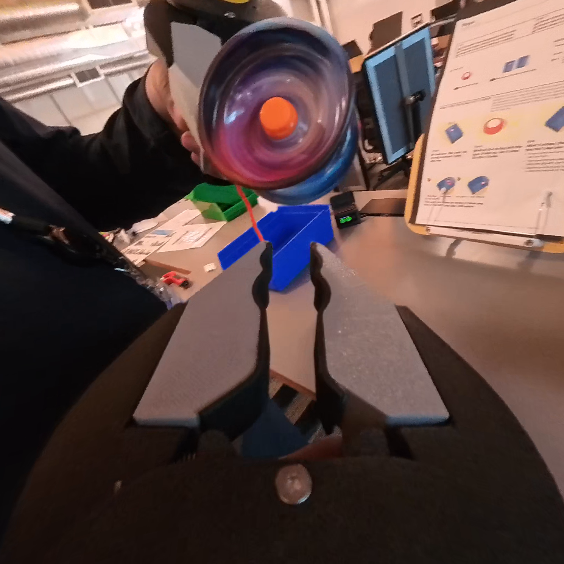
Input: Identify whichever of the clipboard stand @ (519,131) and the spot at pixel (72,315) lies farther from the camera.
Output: the clipboard stand @ (519,131)
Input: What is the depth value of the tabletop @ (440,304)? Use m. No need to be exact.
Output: 0.56 meters
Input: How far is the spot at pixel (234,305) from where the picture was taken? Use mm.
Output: 95 millimeters
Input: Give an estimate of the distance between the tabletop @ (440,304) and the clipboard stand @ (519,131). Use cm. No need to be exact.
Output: 35 centimeters
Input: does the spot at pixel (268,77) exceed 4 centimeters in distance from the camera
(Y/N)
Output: Y
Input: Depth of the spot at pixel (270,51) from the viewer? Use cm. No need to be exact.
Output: 10 centimeters
